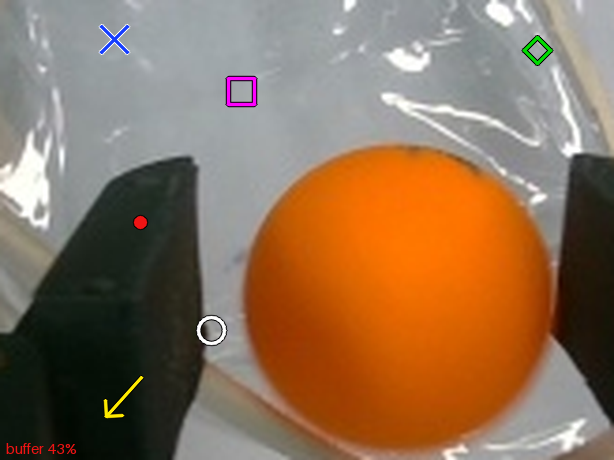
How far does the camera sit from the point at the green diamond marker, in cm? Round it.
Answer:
Around 33 centimetres
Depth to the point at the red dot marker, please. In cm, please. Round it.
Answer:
Around 9 centimetres
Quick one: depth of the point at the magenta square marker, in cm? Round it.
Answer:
Around 34 centimetres
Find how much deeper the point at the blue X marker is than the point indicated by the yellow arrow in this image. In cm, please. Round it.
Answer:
Around 27 centimetres
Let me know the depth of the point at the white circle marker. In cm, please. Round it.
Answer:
Around 32 centimetres
